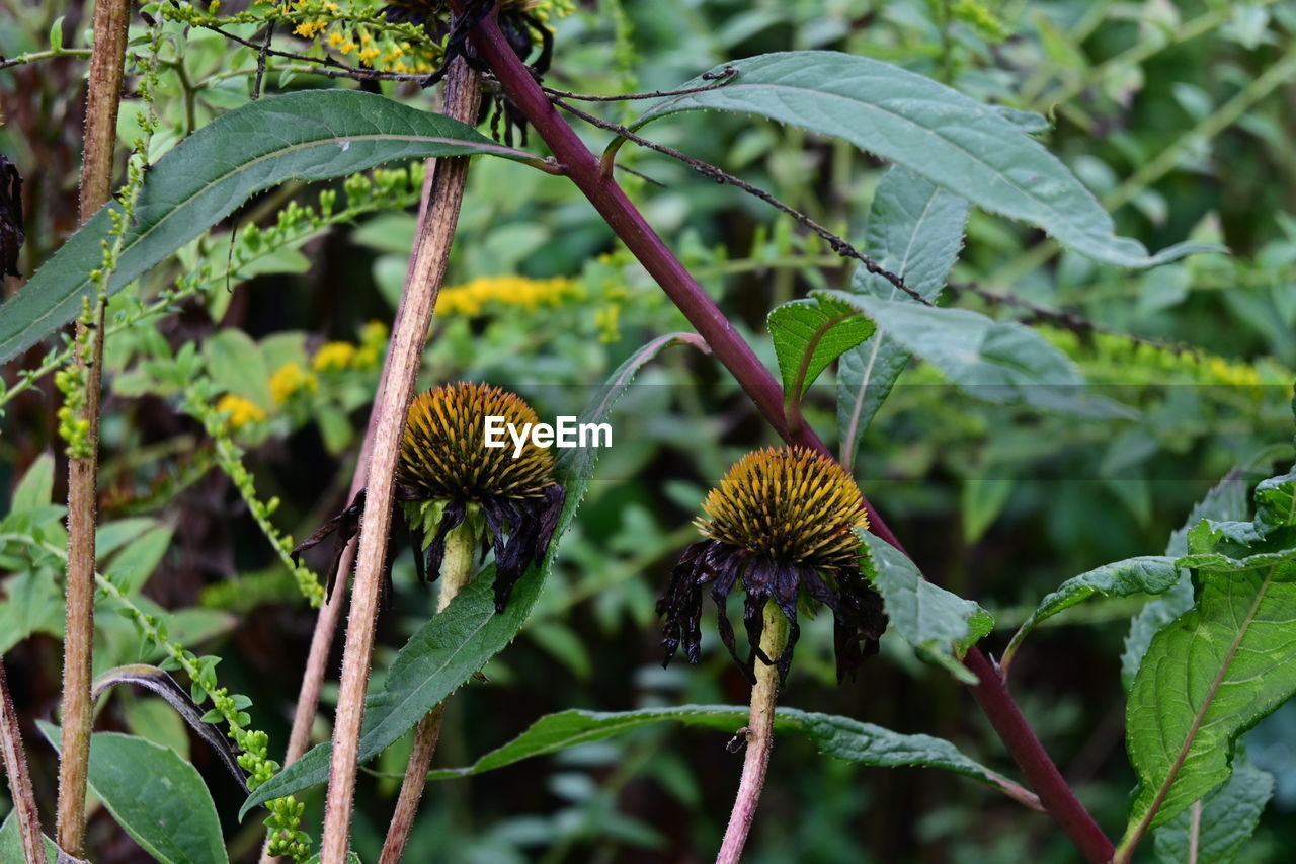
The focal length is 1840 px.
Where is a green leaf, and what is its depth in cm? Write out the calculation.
Pixel: (729, 720)
Edge pixels: (433, 772), (1014, 788)
Span in pixels = sqrt((1014 - 433)^2 + (788 - 772)^2) = 581 px
Physical span: about 12.1 cm
Depth = focal length * physical span / span in pixels = 1840 * 12.1 / 581 = 38.3 cm
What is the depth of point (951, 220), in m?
0.393
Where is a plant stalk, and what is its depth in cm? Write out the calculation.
Pixel: (385, 462)
Edge pixels: (320, 858), (463, 66)
Span in pixels = sqrt((463 - 320)^2 + (858 - 66)^2) = 805 px
Physical span: about 13.8 cm
Depth = focal length * physical span / span in pixels = 1840 * 13.8 / 805 = 31.5 cm
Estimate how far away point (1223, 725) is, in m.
0.373
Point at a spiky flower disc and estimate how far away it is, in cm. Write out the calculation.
Pixel: (777, 557)
Edge pixels: (667, 660), (849, 476)
Span in pixels = sqrt((849 - 667)^2 + (660 - 476)^2) = 259 px
Physical span: about 4.9 cm
Depth = focal length * physical span / span in pixels = 1840 * 4.9 / 259 = 34.8 cm
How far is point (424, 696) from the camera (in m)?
0.328
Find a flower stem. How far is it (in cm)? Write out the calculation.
Pixel: (430, 724)
Edge pixels: (394, 862), (470, 514)
Span in pixels = sqrt((470 - 394)^2 + (862 - 514)^2) = 356 px
Physical span: about 6.4 cm
Depth = focal length * physical span / span in pixels = 1840 * 6.4 / 356 = 33.1 cm
